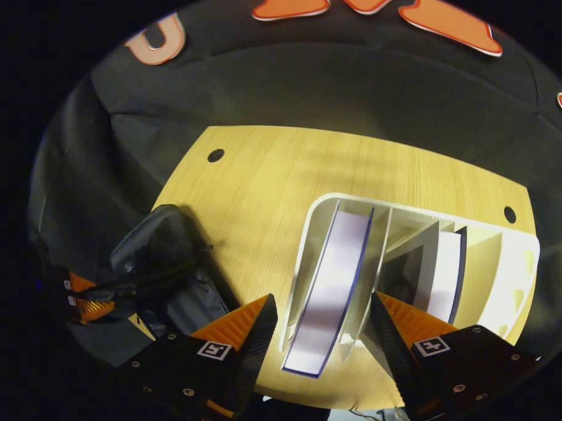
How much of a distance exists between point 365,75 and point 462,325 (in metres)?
0.468

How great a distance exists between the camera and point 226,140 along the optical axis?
597 mm

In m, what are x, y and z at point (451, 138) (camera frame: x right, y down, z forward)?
(0.352, -0.187, 0.280)

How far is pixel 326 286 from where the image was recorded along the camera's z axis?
4.92 inches

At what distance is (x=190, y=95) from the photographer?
44.6 cm

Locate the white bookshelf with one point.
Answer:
(514, 269)

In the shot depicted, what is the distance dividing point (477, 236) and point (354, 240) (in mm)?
210

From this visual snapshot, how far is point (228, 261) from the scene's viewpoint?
1.312 ft

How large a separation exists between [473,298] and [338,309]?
22.0 centimetres

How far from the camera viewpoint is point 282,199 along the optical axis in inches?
17.18

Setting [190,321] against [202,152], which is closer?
[190,321]

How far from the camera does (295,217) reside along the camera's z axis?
1.335 ft

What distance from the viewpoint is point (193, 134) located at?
0.707m

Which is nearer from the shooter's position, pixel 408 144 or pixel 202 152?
pixel 408 144

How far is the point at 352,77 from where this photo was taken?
0.257 meters

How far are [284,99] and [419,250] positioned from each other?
1.462ft

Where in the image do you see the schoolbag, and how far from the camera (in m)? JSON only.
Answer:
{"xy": [167, 263], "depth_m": 0.362}

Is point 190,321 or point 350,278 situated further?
point 190,321

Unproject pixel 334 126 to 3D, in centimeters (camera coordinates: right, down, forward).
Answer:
(12.9, -25.0, 46.1)
